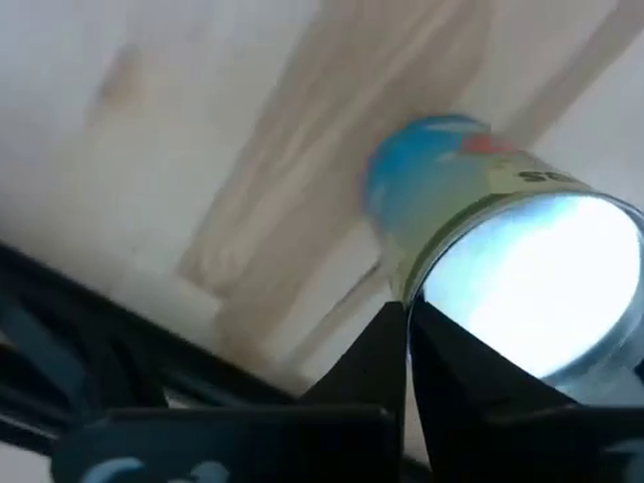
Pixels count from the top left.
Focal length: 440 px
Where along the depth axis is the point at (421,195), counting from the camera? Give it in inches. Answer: Roughly 5.0 in.
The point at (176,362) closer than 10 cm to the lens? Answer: No
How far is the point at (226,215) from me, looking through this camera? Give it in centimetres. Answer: That's 19.7 cm.
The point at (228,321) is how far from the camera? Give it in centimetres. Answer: 22.0 cm or so.
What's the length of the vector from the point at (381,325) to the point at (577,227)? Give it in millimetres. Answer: 68 mm or so.
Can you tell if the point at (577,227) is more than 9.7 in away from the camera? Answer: No
